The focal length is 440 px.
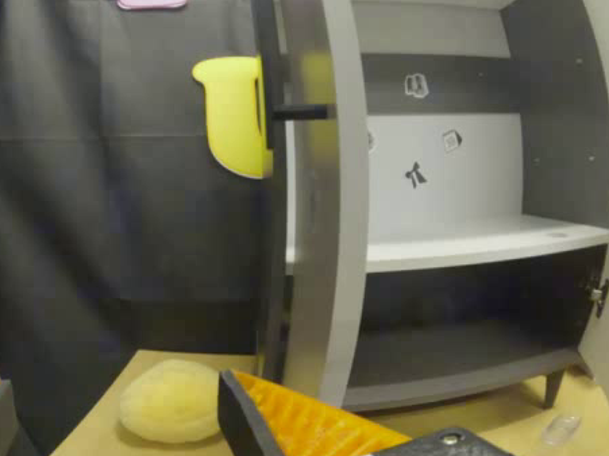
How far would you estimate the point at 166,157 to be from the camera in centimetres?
85.1

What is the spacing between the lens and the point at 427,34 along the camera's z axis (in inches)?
29.19

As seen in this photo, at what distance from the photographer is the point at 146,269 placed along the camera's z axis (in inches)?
34.07

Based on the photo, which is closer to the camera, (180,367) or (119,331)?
(180,367)

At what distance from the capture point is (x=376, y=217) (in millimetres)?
784

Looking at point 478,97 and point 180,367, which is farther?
point 478,97

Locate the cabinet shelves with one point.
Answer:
(446,247)

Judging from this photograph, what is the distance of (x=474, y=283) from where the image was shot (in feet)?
2.667

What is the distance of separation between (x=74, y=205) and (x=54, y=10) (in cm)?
55.9

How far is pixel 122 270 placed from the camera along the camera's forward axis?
0.856 metres

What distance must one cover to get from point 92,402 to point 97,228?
0.510m

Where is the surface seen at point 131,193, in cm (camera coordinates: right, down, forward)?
(-35.8, -7.9, 84.1)

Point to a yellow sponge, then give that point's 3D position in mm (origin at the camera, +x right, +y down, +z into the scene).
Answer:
(170, 400), at (-170, 296, 579)

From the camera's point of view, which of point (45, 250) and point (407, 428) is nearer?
point (407, 428)

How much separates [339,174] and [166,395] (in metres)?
0.524

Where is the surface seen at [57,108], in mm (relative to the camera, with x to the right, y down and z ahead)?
(-528, -295, 789)

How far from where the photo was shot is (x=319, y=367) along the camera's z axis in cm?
24.3

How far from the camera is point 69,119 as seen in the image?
798 millimetres

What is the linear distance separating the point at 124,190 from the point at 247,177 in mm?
261
